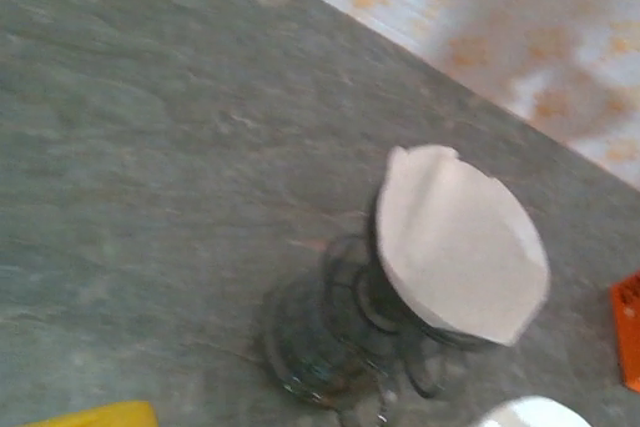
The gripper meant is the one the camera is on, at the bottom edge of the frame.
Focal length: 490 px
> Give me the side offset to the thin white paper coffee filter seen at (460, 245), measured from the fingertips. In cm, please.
3.0 cm to the right
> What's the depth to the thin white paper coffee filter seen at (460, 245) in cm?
About 24.2 cm
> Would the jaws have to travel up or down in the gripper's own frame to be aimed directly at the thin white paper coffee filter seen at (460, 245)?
Down
